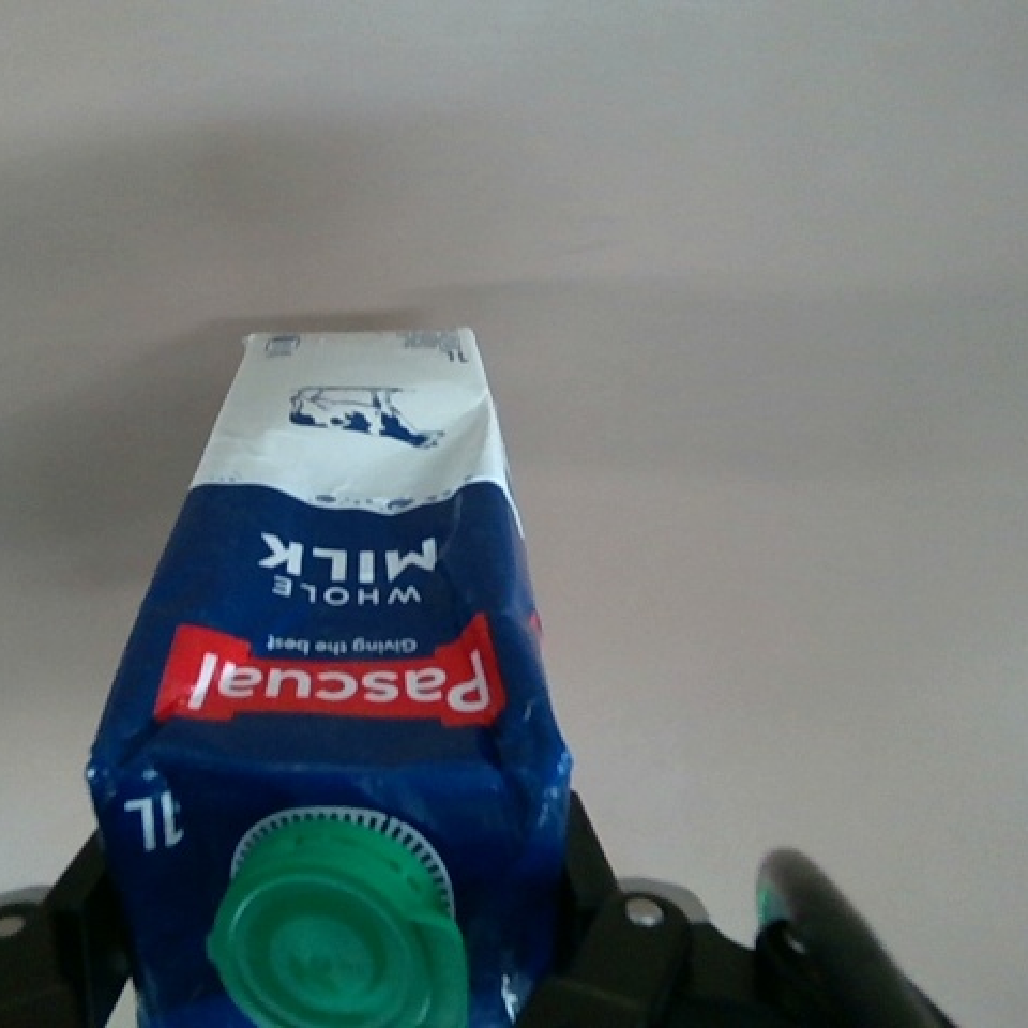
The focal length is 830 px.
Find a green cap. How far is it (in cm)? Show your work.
Position in the image: (335, 930)
Edge pixels: (215, 924), (455, 924)
Span in pixels = 455 - 215 = 240 px
Real span: about 3.0 cm
Depth = focal length * real span / span in pixels = 830 * 3.0 / 240 = 10.4 cm
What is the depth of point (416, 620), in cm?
13.1
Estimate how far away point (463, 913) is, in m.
0.111
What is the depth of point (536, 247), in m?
0.318
